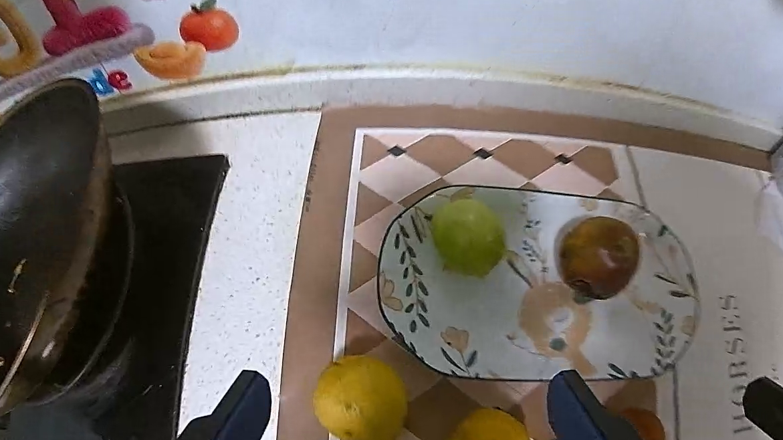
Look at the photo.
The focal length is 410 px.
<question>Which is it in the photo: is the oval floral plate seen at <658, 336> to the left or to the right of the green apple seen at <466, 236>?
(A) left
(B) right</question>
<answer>B</answer>
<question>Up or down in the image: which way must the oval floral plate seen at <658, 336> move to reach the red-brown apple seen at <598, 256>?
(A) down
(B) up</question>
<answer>B</answer>
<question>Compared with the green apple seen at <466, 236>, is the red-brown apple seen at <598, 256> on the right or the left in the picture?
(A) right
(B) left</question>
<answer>A</answer>
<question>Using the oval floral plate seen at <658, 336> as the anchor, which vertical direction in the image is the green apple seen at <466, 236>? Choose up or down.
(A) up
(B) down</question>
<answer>A</answer>
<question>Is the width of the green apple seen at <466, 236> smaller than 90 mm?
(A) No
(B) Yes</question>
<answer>B</answer>
